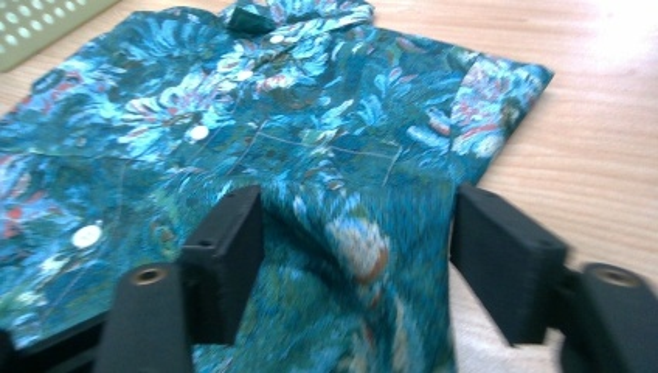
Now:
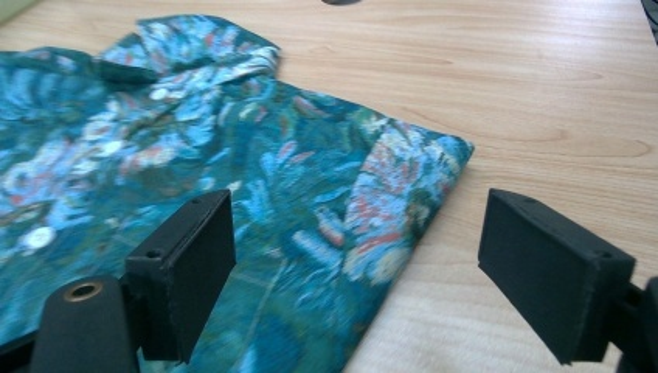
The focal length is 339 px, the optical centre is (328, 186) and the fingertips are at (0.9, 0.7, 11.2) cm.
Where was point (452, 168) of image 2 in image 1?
[536, 86]
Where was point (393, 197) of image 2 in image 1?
[489, 103]
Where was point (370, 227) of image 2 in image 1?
[472, 121]
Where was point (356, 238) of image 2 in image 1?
[461, 128]
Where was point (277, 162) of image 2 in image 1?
[388, 81]
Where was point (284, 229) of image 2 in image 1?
[398, 126]
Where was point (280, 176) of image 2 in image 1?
[392, 90]
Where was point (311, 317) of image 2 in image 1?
[432, 172]
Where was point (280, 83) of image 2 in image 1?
[381, 29]
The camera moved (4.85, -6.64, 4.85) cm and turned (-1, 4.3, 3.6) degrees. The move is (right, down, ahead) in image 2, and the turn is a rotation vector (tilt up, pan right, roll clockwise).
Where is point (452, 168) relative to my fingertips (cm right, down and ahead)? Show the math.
In image 1: (536, 86)
Lens distortion: small
With the camera's turn undone = (536, 86) rotated by (1, -4.3, -3.6) degrees = (497, 72)
Disparity in y = 72 - 168 = -96 px
Pixels from centre = 72 - 186 = -114 px
Depth = (focal length × move down - pixels from centre × move ahead) / disparity = (339 × (-6.64) - (-114) × 4.85) / (-96) = (-2250.96 - (-552.9)) / (-96) = -1698.06 / (-96) = 17.7 cm
Right of the camera = (x - centre x) × depth / focal length = (452 - 328) × 17.7 / 339 = 6.5 cm
Down from the camera = (y - centre y) × depth / focal length = (168 - 186) × 17.7 / 339 = -0.9 cm
From the fingertips = (right, down, depth) - fingertips = (6.5, -0.9, 17.7) - (0.9, 0.7, 11.2) = (5.6, -1.6, 6.5) cm
Between the fingers? no
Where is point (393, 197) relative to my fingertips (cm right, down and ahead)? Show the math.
In image 1: (489, 103)
Lens distortion: small
With the camera's turn undone = (489, 103) rotated by (1, -4.3, -3.6) degrees = (454, 90)
Disparity in y = 90 - 197 = -107 px
Pixels from centre = 90 - 186 = -96 px
Depth = (focal length × move down - pixels from centre × move ahead) / disparity = (339 × (-6.64) - (-96) × 4.85) / (-107) = (-2250.96 - (-465.6)) / (-107) = -1785.36 / (-107) = 16.7 cm
Right of the camera = (x - centre x) × depth / focal length = (393 - 328) × 16.7 / 339 = 3.2 cm
Down from the camera = (y - centre y) × depth / focal length = (197 - 186) × 16.7 / 339 = 0.5 cm
From the fingertips = (right, down, depth) - fingertips = (3.2, 0.5, 16.7) - (0.9, 0.7, 11.2) = (2.3, -0.2, 5.5) cm
Between the fingers? no
